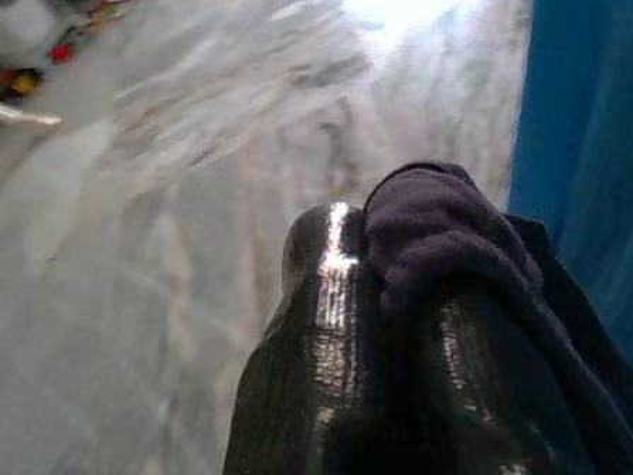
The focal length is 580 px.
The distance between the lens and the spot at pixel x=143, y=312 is 105 centimetres.
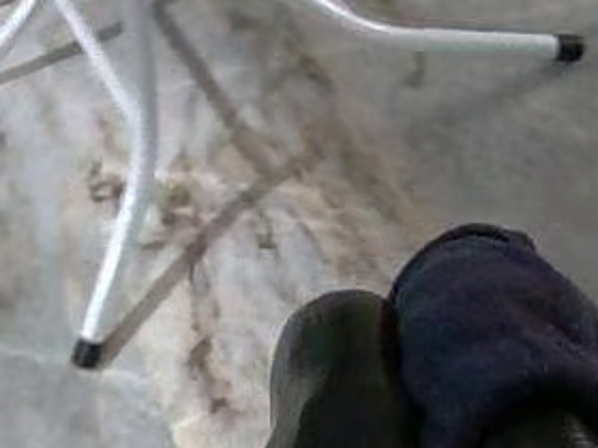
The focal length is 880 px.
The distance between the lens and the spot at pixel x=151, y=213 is 99 centimetres.
